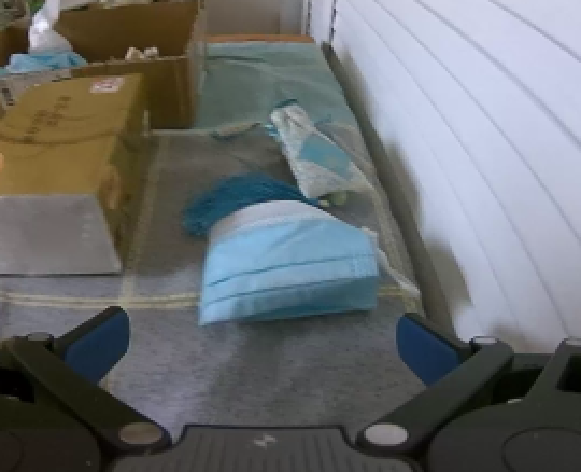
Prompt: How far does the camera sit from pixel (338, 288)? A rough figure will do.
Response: 18 cm

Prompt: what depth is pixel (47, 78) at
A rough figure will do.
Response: 26 cm

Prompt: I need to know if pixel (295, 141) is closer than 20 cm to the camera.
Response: no

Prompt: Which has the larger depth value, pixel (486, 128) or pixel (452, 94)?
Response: pixel (452, 94)

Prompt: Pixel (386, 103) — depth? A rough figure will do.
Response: 31 cm

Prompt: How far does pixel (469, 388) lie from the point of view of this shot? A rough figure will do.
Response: 7 cm

